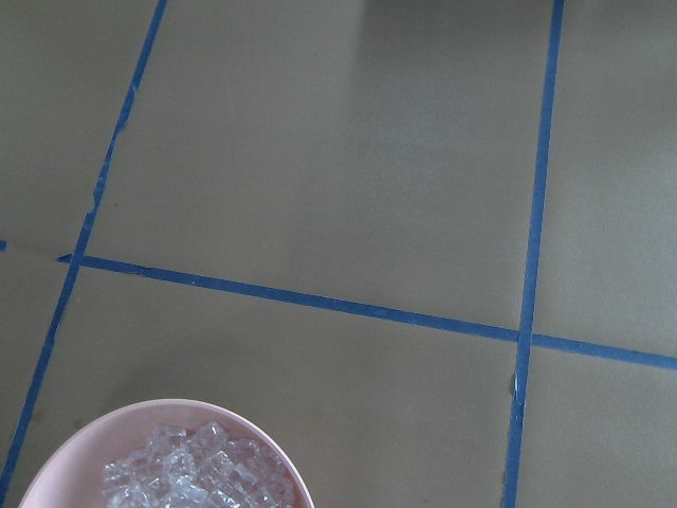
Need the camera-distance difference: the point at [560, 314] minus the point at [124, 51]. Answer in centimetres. -9.3 centimeters
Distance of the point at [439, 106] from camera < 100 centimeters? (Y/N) Y
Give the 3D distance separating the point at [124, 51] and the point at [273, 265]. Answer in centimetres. 28.0 centimeters
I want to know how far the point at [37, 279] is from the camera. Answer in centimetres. 44.5 centimeters
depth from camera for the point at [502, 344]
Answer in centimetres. 40.6 centimeters
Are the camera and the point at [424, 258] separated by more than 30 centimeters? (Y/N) Y
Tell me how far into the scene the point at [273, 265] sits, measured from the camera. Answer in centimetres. 43.5 centimeters
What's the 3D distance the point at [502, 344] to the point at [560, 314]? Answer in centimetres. 5.5 centimeters
